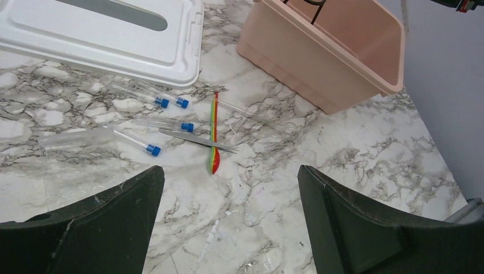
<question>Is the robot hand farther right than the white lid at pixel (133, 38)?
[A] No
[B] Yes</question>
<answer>B</answer>
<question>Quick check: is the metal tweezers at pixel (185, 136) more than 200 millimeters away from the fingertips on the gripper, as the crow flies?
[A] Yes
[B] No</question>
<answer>A</answer>
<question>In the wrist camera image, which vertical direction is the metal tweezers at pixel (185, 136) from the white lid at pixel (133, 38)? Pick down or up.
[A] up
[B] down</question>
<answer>B</answer>
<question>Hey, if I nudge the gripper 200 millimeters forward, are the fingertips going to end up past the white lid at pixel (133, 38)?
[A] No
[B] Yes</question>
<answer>A</answer>
